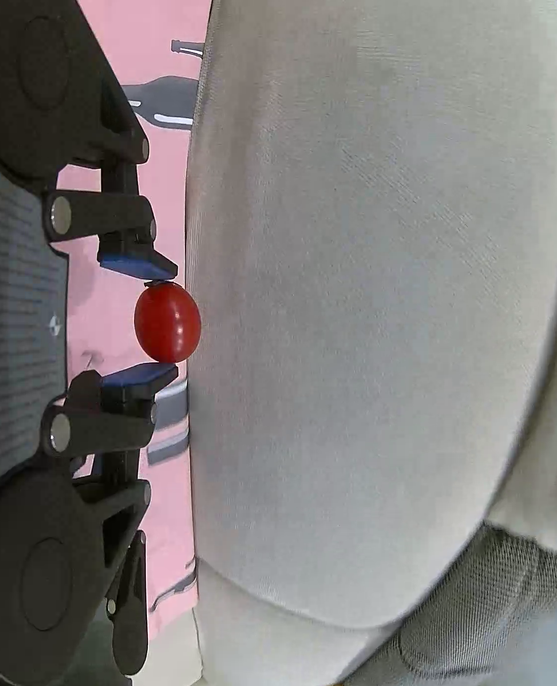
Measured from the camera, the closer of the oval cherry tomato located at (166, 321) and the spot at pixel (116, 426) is the spot at pixel (116, 426).
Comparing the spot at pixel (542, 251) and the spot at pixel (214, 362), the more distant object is the spot at pixel (214, 362).
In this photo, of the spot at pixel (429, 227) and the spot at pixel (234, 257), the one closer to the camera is the spot at pixel (429, 227).
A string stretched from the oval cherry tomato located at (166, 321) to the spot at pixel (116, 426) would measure 65 mm.
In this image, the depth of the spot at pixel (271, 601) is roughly 397 mm.
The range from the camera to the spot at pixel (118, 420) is 82 mm.
